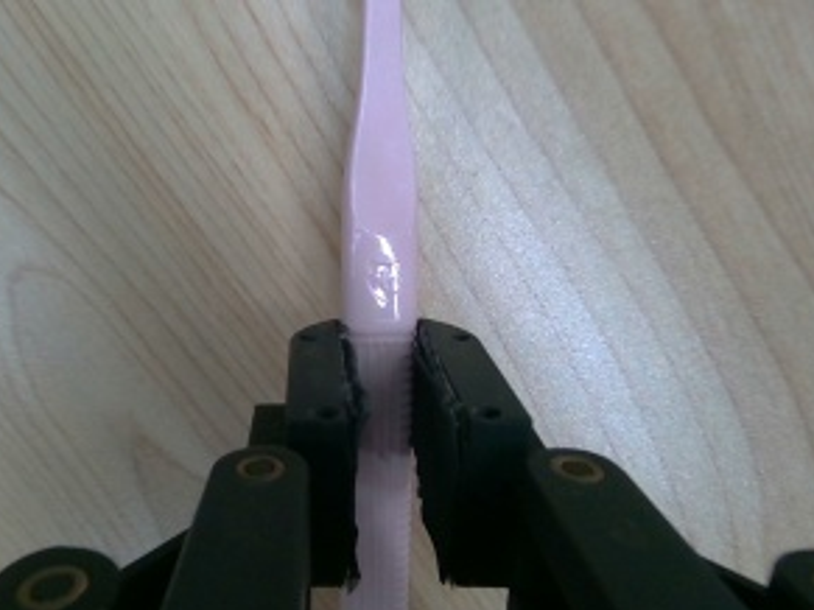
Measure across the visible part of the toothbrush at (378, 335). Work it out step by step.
Physical span ≈ 1.0 cm
Endpoints: (348, 335), (412, 335)
Span in the image = 412 − 348 = 64 px
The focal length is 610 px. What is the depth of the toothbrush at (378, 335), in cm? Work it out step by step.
Distance from the camera = focal length × physical span / span in the image = 610 × 1.0 / 64 = 9.5 cm
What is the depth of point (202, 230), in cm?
12.3
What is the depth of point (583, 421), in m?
0.13
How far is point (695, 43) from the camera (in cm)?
11.7
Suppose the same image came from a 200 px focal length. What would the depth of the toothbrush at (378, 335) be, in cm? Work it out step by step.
Distance from the camera = focal length × physical span / span in the image = 200 × 1.0 / 64 = 3.1 cm
